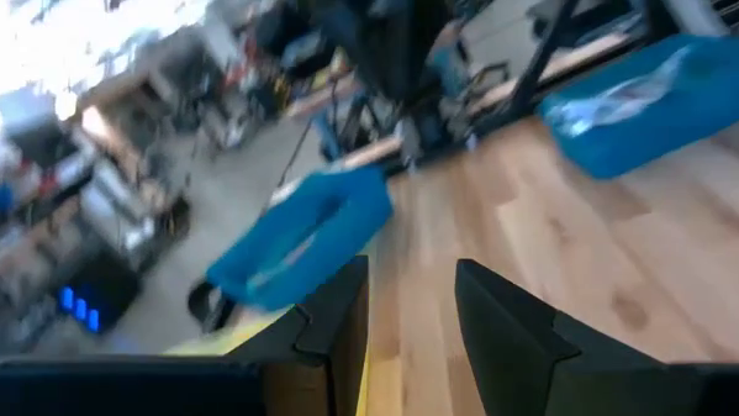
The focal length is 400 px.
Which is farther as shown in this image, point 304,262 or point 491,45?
point 491,45

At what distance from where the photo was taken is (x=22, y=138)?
329.3 cm

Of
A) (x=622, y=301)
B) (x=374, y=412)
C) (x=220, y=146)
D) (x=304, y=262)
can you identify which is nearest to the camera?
(x=622, y=301)

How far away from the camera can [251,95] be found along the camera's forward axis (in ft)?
18.135

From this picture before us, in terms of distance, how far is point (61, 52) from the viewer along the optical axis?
4.357 metres

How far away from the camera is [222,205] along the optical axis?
4.241 meters

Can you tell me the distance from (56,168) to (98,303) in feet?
4.504

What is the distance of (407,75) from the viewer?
0.245 m

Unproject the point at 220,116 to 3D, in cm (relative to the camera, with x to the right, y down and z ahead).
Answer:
(-203.4, -124.6, 549.7)

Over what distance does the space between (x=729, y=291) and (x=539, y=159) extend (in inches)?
11.02

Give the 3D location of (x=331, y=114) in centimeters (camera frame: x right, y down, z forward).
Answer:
(-16.6, -41.1, 176.2)

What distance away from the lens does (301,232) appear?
693mm

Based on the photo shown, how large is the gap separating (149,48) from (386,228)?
5347mm

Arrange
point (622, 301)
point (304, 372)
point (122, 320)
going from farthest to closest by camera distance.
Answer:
point (122, 320) > point (622, 301) > point (304, 372)

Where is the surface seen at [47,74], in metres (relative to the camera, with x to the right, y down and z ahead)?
(-3.436, -1.423, 4.309)

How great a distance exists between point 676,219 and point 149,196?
4838 mm

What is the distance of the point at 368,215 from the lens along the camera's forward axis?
1.864 ft

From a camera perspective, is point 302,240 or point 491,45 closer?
point 302,240

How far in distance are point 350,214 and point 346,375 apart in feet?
1.546

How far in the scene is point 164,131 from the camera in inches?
207.65

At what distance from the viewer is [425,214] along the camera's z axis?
557 mm

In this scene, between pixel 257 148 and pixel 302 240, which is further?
pixel 257 148

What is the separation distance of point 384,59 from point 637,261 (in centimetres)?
26.9
